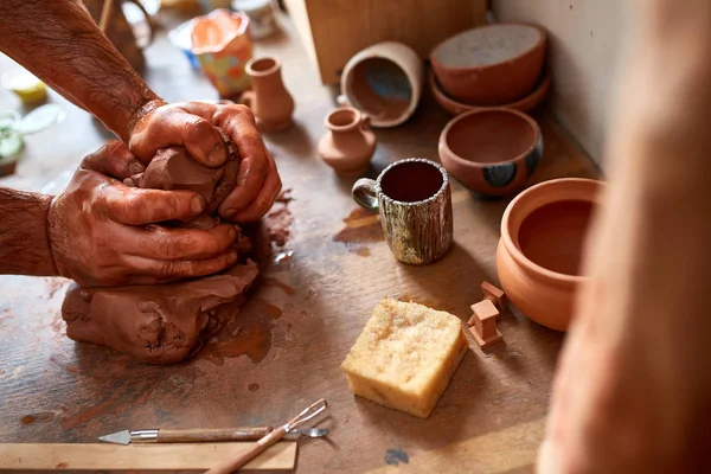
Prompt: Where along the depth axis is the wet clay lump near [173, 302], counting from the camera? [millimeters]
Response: 812 mm

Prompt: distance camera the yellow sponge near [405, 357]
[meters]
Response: 0.754 m

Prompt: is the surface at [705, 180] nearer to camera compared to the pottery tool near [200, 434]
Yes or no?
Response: Yes

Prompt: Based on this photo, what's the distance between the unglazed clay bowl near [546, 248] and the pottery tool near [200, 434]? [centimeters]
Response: 34.5 cm

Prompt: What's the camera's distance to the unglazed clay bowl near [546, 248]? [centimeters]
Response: 81.6 cm

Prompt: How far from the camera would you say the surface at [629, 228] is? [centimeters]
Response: 47.8 cm

